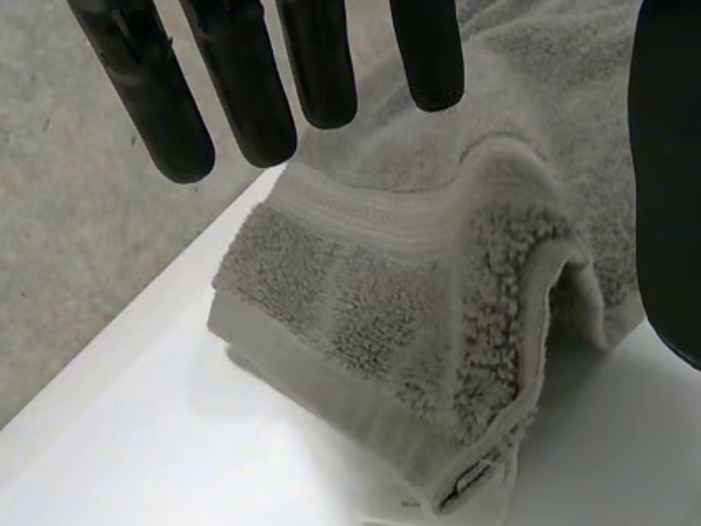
Depth comparison of pixel (7, 262) and pixel (175, 310): the farther is pixel (7, 262).
From the look of it, pixel (77, 360) is 576 millimeters from the camera.
From where the picture was taken, pixel (183, 298) is about 492 millimeters away.
The distance from the camera to pixel (22, 355) comes out to 585 millimeters.
